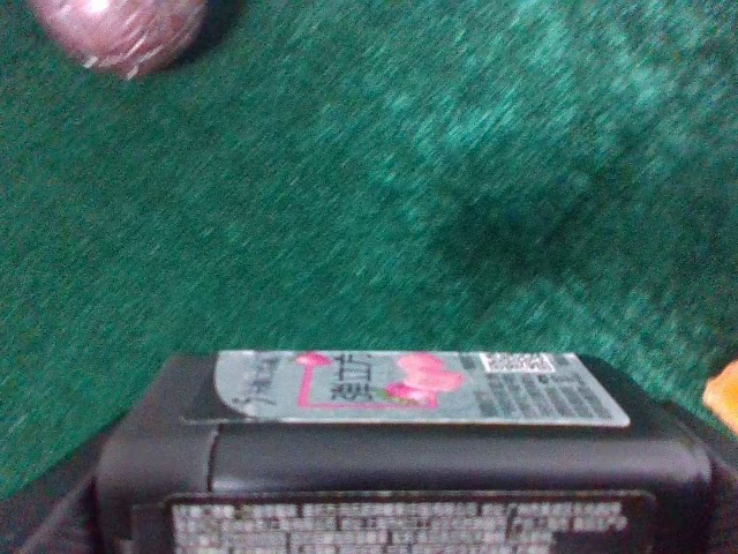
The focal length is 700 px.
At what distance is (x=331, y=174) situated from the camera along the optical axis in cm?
29.9

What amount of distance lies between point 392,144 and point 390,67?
0.03m

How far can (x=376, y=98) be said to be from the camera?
0.30m

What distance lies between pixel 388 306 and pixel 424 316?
1.6 cm

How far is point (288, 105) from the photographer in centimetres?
30.2

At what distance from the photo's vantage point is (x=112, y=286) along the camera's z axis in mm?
296

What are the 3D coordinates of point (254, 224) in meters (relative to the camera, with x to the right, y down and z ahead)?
(-0.051, -0.024, 0.298)

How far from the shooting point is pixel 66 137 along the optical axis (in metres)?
0.30

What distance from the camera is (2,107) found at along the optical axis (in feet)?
1.00

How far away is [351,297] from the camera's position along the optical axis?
0.958 ft

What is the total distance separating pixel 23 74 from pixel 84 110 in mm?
32

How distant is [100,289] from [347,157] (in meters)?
0.12

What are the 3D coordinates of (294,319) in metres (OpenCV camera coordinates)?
(-0.034, 0.016, 0.292)

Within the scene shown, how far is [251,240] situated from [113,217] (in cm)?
6.0

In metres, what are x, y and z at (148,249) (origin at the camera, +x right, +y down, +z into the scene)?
(-0.096, -0.013, 0.298)

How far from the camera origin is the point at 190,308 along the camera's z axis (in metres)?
0.29

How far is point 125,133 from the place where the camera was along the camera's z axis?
0.30 m

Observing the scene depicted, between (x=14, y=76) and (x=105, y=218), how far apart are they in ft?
0.25
